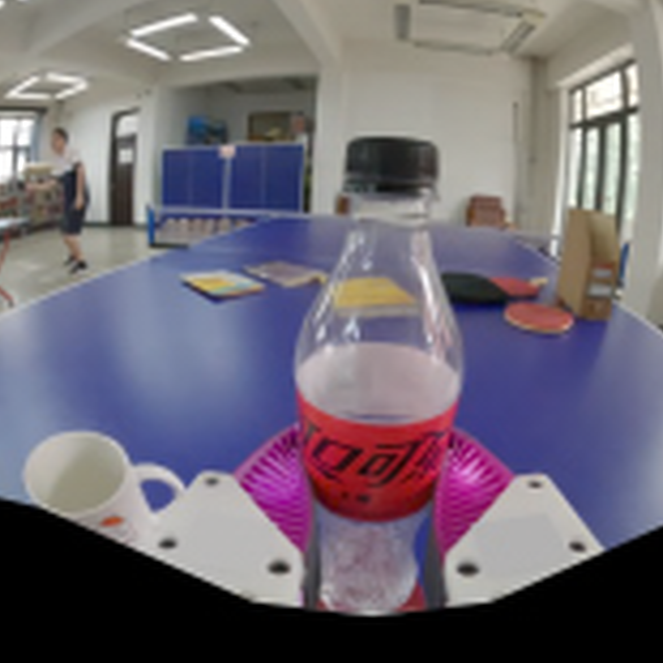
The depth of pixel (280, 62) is 5.5 m.
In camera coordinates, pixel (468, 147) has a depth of 5.5 m.
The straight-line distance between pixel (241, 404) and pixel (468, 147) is 6.5 m.
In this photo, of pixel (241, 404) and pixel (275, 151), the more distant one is pixel (275, 151).
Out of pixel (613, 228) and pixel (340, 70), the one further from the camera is pixel (340, 70).
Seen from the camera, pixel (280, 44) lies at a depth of 5.4 m.
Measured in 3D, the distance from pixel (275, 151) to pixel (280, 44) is 2.2 m.
